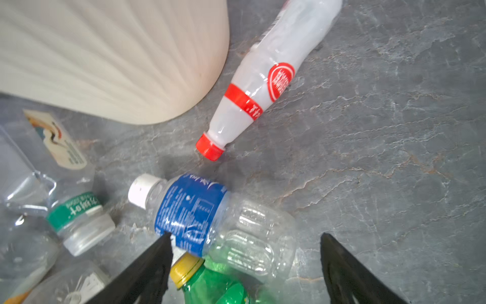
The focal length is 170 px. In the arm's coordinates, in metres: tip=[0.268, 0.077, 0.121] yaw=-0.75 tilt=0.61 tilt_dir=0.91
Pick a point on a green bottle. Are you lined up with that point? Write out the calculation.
Green bottle: at (206, 286)
Where the gripper would land if it went straight down: (247, 218)
Error right in the picture ≈ -0.040 m
Error up in the picture ≈ -0.062 m
Picture right, in the arm's axes = (cos(yaw), sin(yaw)) = (cos(-0.75), sin(-0.75)) = (0.732, -0.682)
Picture up, in the arm's axes = (-sin(yaw), cos(yaw)) = (0.682, 0.732)
Move = error right × picture right + error up × picture up = -0.040 × (0.732, -0.682) + (-0.062) × (0.682, 0.732) = (-0.072, -0.018) m
New position = tip + move = (0.268, 0.077) + (-0.072, -0.018) = (0.196, 0.059) m
Length of the move = √((-0.072)² + (-0.018)²) = 0.074 m
Lined up (within 0.02 m)? 0.074 ≥ 0.02, so no
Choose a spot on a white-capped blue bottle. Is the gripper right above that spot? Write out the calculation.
White-capped blue bottle: at (220, 226)
Where the gripper would land if it went straight down: (247, 218)
Error right in the picture ≈ -0.023 m
Error up in the picture ≈ -0.005 m
Picture right, in the arm's axes = (cos(yaw), sin(yaw)) = (cos(-0.75), sin(-0.75)) = (0.732, -0.682)
Picture up, in the arm's axes = (-sin(yaw), cos(yaw)) = (0.682, 0.732)
Move = error right × picture right + error up × picture up = -0.023 × (0.732, -0.682) + (-0.005) × (0.682, 0.732) = (-0.020, 0.012) m
New position = tip + move = (0.268, 0.077) + (-0.020, 0.012) = (0.248, 0.089) m
Length of the move = √((-0.020)² + 0.012²) = 0.023 m
Lined up (within 0.02 m)? 0.023 ≥ 0.02, so no
